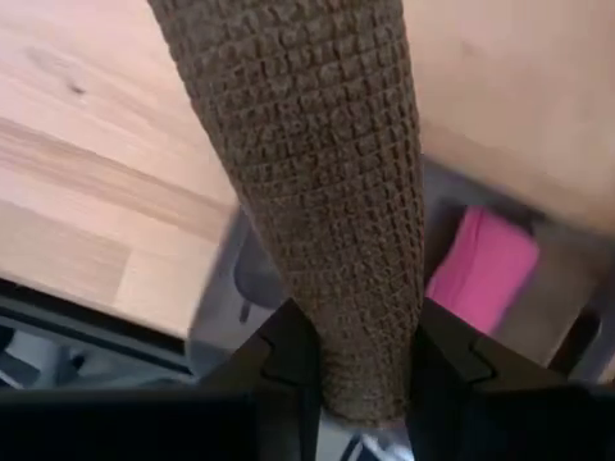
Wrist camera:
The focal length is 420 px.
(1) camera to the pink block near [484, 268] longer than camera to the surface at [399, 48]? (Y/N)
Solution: Y
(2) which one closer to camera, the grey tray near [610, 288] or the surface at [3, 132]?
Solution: surface at [3, 132]
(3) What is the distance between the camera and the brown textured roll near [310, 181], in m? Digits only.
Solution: 0.069
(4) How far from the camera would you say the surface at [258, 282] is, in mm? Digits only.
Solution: 266
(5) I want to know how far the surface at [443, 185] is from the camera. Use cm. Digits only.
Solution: 25.4
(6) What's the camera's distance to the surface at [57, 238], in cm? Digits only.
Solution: 25.3
